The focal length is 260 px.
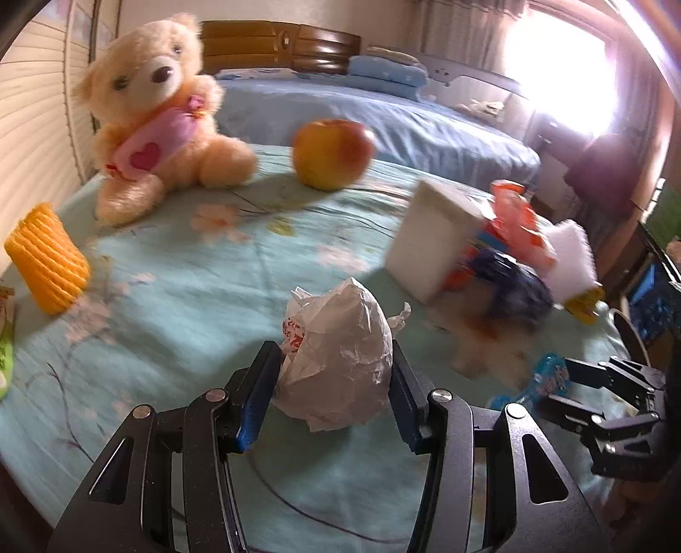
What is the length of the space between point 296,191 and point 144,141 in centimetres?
17.1

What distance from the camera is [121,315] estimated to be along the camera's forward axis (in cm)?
13.9

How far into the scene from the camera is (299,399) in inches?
3.80

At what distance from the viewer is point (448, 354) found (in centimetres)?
15.9

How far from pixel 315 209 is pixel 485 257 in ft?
0.538

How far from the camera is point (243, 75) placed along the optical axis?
1.403 metres

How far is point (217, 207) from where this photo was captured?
240 millimetres

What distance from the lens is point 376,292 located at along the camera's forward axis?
0.189 m

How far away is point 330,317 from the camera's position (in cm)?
9.0

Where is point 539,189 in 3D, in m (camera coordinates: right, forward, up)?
(2.102, 1.870, 0.899)

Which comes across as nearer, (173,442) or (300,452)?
(173,442)

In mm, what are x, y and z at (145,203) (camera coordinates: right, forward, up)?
(-182, 210, 76)

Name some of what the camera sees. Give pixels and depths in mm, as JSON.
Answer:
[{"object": "blue bed", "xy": [383, 119], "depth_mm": 453}, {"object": "apple", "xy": [332, 153], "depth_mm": 246}, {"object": "crumpled white paper wrapper", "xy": [340, 353], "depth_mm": 90}, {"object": "white box", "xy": [433, 238], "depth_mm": 159}, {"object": "teddy bear", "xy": [157, 114], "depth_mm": 165}]

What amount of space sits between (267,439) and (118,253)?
0.196 meters

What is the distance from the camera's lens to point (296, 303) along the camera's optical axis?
11.5 cm

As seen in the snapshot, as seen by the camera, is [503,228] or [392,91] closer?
[503,228]

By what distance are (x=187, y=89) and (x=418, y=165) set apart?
45.4 cm

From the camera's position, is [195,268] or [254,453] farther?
[195,268]
